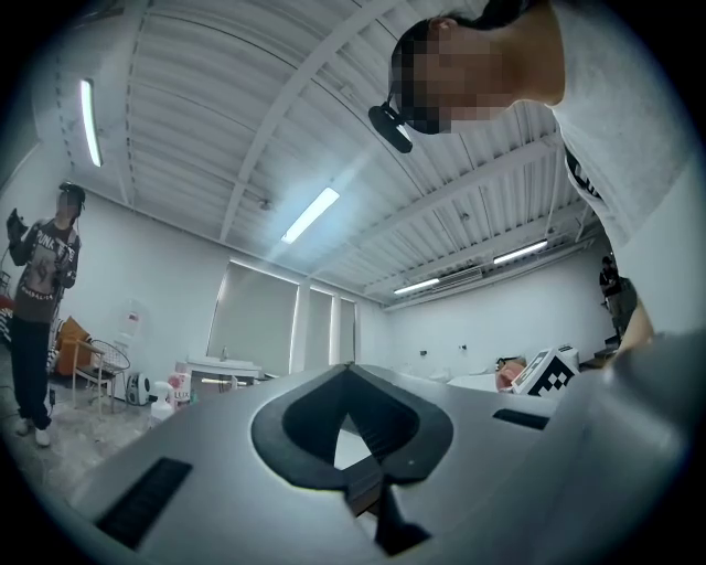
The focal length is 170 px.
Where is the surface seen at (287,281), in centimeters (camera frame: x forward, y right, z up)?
(356.4, -140.5, 1.2)

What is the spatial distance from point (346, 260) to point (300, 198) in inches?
68.16

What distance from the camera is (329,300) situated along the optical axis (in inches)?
168.29

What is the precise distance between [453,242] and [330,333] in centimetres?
341.5

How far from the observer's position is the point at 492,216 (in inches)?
85.07

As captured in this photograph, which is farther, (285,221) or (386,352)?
(386,352)

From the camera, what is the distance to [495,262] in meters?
2.580

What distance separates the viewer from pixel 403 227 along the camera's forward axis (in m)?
2.566

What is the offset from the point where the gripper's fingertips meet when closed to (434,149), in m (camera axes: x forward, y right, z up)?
(1.270, 0.884, 1.475)

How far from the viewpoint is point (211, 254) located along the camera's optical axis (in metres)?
2.449

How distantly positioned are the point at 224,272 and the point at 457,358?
5.647 meters

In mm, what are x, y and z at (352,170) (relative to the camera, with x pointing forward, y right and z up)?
(1684, 23, 1280)

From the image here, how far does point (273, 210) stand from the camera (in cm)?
217.9

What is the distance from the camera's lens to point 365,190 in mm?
1940

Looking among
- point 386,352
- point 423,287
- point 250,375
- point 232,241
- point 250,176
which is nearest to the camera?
point 250,176

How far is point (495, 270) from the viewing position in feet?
11.190

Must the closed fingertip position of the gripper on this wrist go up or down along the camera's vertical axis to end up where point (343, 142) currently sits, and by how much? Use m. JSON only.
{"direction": "up", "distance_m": 1.465}

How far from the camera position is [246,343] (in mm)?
2593

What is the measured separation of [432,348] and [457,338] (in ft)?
2.423

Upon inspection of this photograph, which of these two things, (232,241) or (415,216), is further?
(232,241)

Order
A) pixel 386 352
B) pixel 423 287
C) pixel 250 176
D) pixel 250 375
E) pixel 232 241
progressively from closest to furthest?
pixel 250 176 < pixel 250 375 < pixel 232 241 < pixel 423 287 < pixel 386 352

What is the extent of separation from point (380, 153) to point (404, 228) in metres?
1.323

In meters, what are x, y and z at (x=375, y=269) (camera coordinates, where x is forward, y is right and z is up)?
(3.865, 0.592, 0.299)

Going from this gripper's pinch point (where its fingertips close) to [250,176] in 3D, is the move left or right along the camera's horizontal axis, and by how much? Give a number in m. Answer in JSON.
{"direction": "left", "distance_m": 1.213}

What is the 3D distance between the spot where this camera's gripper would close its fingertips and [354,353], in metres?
4.653

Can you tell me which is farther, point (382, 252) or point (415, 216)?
point (382, 252)

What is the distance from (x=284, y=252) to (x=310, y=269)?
74.4 centimetres
